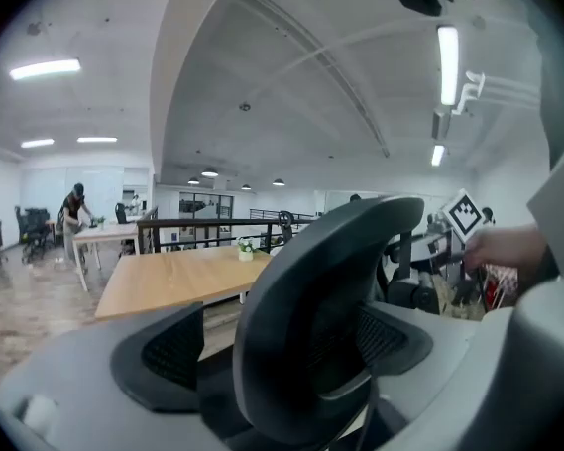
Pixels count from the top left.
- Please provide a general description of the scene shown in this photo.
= The photo shows a bright, open indoor workspace with white walls, ceiling lights and several pieces of furniture, seen through a wide-angle lens. Parts of a gripper fill the foreground, and a table with a small potted plant stands beyond it. A person is leaning over a table on the left, and a hand is visible at the right beside a black-and-white square marker.
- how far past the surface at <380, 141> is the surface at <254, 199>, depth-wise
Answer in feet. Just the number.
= 13.8
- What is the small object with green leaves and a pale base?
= It is a small potted plant.
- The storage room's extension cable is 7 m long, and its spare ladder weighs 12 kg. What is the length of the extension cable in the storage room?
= 7 m
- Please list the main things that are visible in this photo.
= Tables, chairs, a railing, a potted plant, people, ceiling lights, a square marker and gripper parts.
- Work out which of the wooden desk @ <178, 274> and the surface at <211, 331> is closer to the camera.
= wooden desk @ <178, 274>
